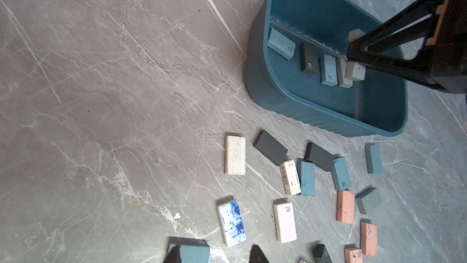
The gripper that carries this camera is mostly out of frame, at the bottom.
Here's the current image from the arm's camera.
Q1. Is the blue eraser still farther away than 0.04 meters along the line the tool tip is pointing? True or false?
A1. true

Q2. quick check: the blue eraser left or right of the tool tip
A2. Left, I think.

